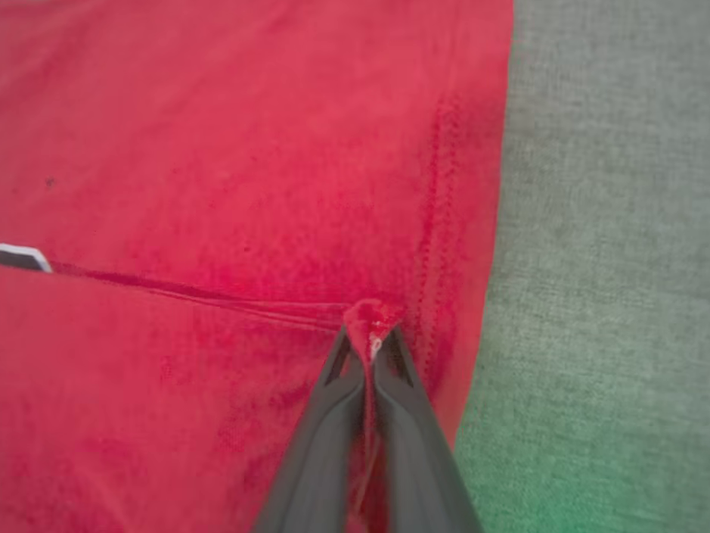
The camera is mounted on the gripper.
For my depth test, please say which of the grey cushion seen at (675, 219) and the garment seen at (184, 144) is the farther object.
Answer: The garment
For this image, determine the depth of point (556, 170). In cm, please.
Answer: 10.5 centimeters
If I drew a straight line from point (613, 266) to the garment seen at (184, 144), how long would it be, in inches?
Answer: 5.4 inches
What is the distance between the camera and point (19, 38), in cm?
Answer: 17.1 centimeters
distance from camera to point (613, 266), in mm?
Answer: 95 millimeters
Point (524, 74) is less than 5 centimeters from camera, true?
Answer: Nope
